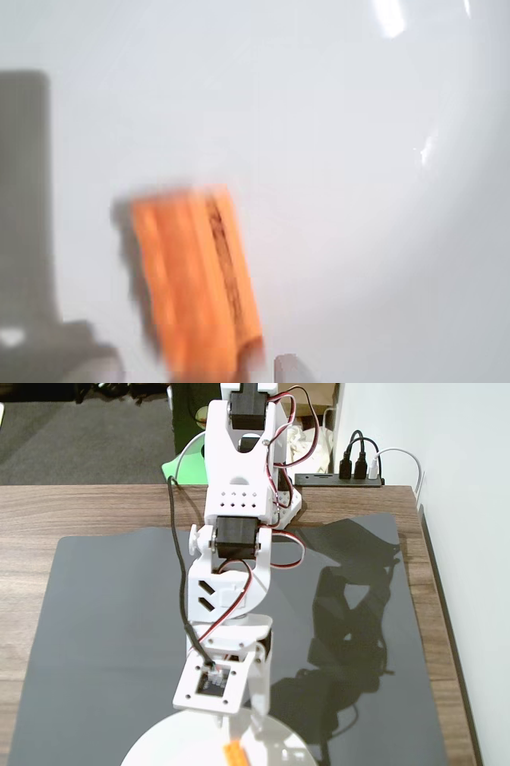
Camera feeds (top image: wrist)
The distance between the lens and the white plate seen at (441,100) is 12.4 centimetres.
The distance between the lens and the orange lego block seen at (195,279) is 10.7 centimetres.
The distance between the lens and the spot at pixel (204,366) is 10.6 centimetres.
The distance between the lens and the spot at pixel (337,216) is 11.9 centimetres.
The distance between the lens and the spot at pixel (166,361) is 10.8 centimetres.
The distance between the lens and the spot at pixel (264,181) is 12.1 centimetres.
